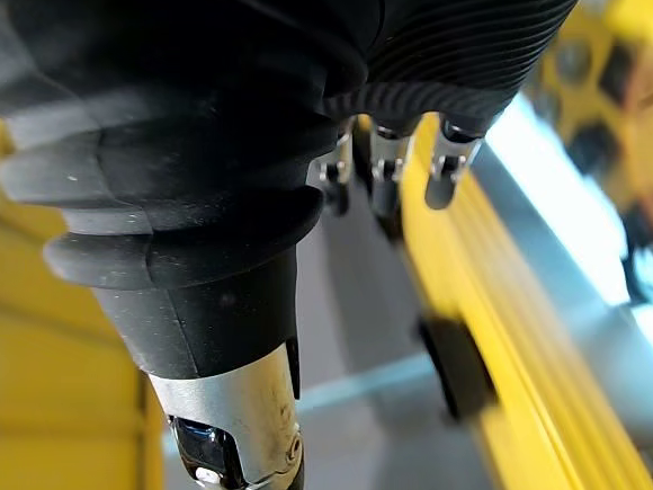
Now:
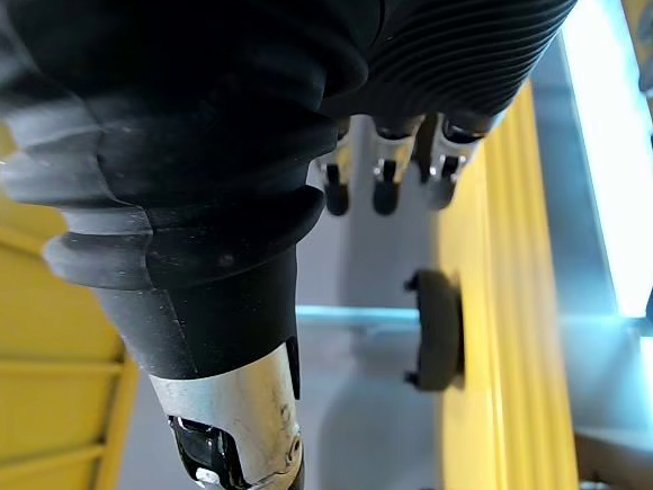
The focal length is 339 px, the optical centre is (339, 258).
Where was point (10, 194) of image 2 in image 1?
on the gripper
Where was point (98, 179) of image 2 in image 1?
on the gripper
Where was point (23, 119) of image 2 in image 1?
on the gripper
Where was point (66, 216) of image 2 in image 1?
on the gripper
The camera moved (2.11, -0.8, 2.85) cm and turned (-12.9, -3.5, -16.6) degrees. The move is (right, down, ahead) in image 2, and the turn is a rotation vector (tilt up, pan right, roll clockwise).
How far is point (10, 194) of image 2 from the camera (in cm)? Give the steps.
In image 1: it moves with the camera, so can't triangulate
Estimated depth: about 5.5 cm
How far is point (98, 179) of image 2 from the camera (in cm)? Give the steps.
In image 1: it moves with the camera, so can't triangulate
Estimated depth: about 4.9 cm
